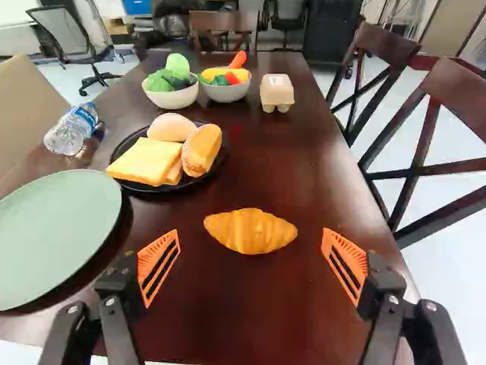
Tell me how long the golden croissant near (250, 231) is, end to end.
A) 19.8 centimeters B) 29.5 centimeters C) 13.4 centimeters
C)
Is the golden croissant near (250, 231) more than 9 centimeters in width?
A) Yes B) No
B)
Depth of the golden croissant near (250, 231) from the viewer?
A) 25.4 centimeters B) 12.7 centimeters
A)
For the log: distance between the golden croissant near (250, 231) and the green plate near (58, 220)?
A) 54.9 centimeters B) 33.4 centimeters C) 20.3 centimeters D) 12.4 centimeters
B)
